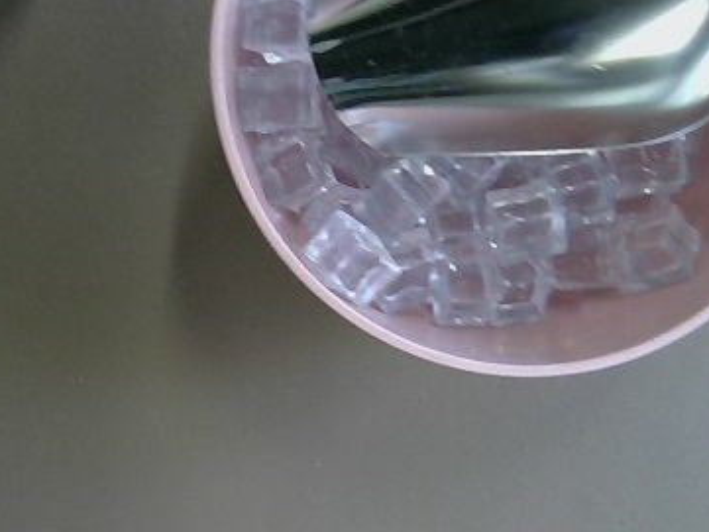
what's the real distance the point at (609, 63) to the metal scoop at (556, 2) 0.018 meters
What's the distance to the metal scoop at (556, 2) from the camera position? 0.212 meters
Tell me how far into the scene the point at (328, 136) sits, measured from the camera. 0.320 meters
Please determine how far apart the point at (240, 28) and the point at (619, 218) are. 0.144 meters
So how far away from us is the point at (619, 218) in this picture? 0.326 meters
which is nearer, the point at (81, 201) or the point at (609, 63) the point at (609, 63)
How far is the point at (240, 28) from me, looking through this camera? 0.295 meters
